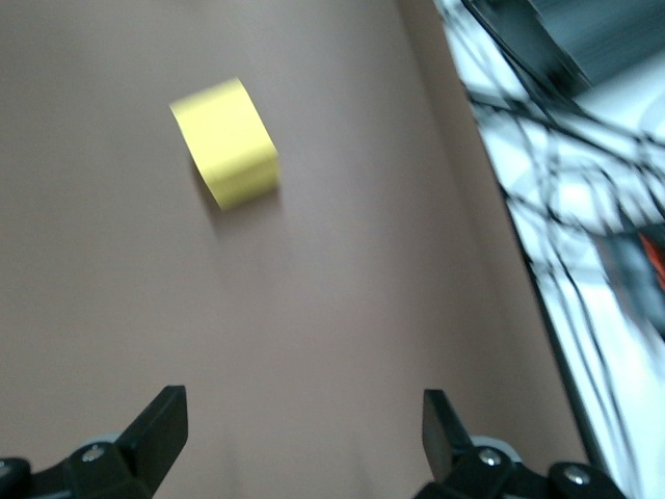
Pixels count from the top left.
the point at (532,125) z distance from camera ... 15.1in
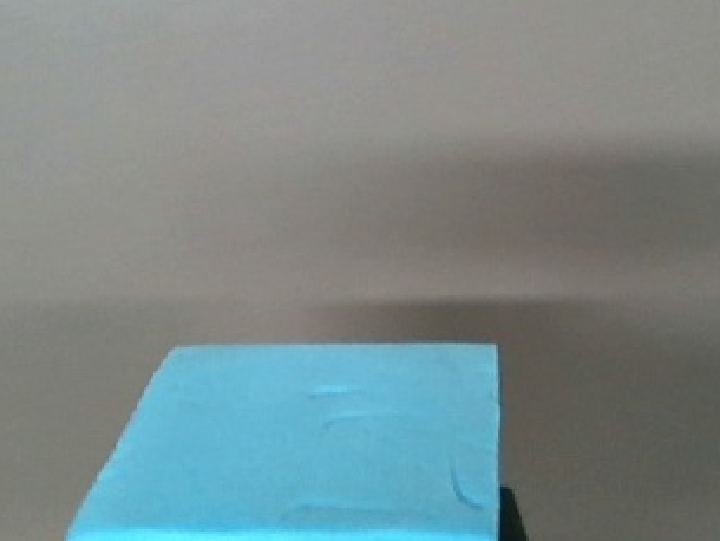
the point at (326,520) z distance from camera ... 4.8in
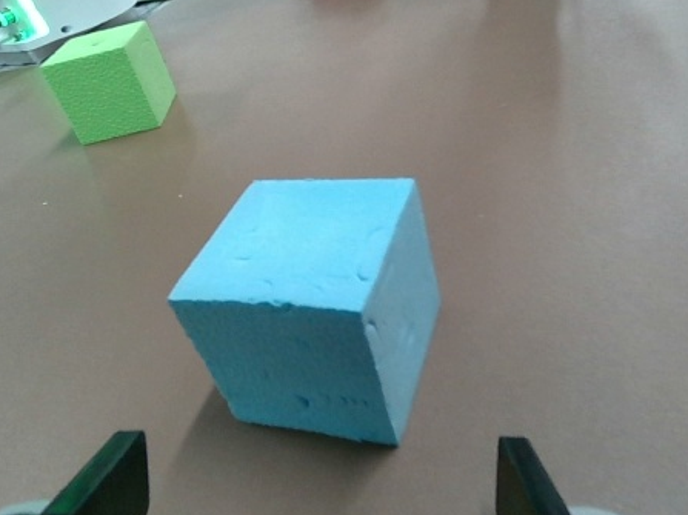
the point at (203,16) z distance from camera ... 25.5in
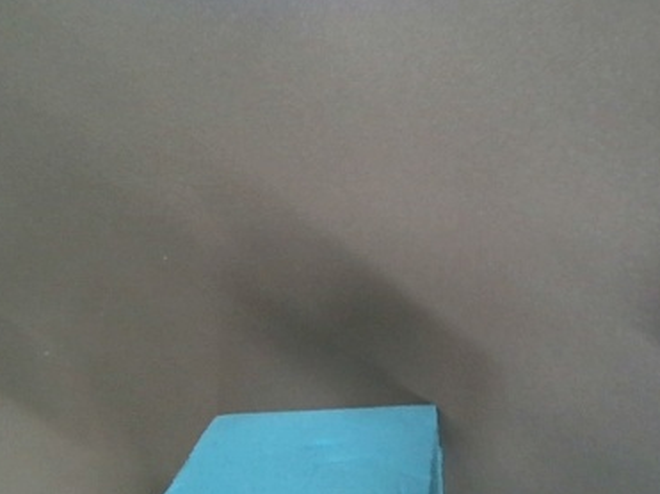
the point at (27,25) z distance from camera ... 6.8in
